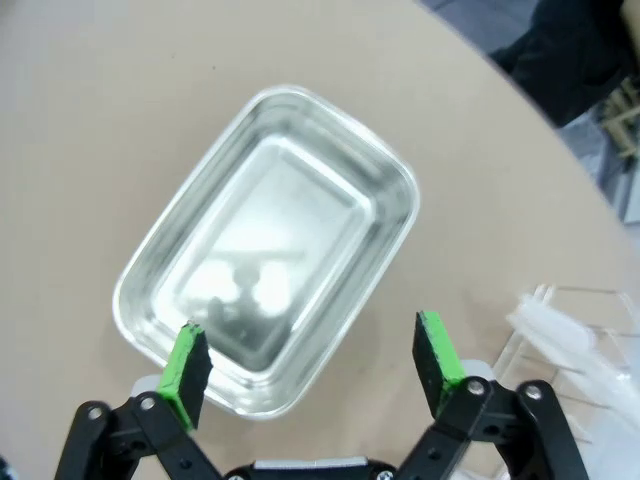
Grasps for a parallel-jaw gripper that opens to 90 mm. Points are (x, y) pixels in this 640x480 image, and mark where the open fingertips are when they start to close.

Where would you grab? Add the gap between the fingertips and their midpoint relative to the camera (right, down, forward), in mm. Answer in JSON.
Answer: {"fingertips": [[181, 160], [221, 213]], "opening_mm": 48, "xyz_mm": [-80, -42, 235]}

